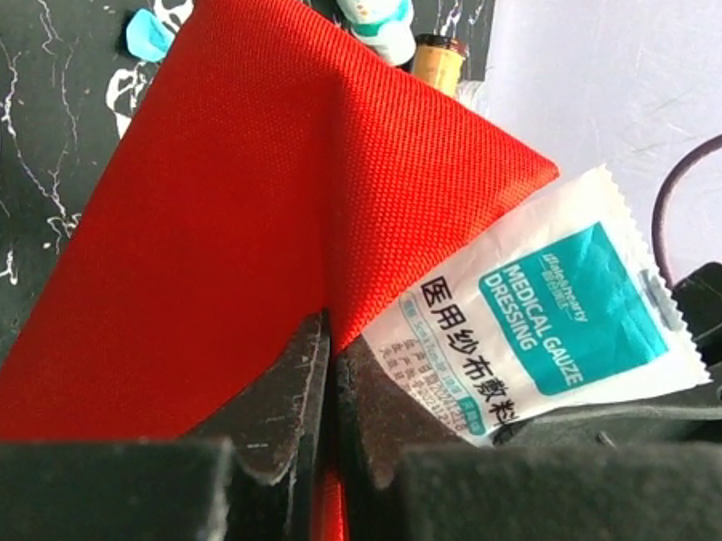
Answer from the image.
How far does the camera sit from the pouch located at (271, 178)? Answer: About 0.157 metres.
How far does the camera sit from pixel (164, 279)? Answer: About 0.163 metres.
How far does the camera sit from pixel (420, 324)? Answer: About 0.160 metres.
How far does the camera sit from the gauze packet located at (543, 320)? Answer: About 0.153 metres.
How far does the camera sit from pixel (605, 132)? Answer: About 0.727 metres.
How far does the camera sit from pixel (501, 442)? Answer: About 0.165 metres.
